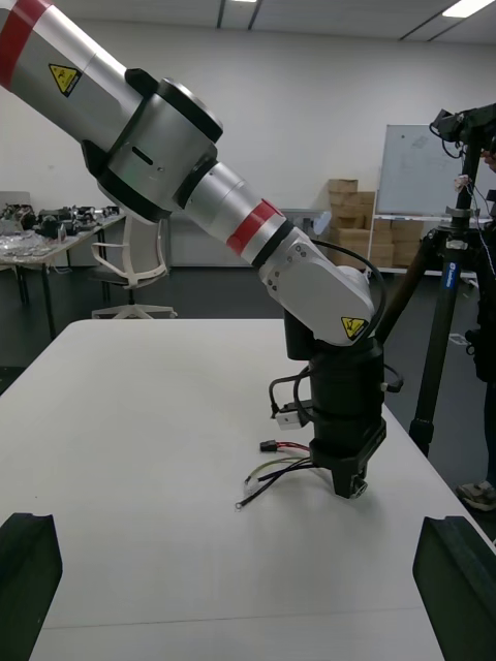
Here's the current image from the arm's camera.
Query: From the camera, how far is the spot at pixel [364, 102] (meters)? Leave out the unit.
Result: 4.82
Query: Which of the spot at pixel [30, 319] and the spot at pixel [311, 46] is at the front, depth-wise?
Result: spot at pixel [30, 319]
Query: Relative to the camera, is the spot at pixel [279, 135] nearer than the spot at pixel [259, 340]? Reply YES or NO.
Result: NO
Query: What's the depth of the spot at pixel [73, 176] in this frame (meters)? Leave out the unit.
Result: 4.86
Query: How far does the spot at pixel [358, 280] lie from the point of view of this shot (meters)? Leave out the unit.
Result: 0.43
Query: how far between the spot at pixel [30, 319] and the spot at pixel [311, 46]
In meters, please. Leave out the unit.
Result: 4.25
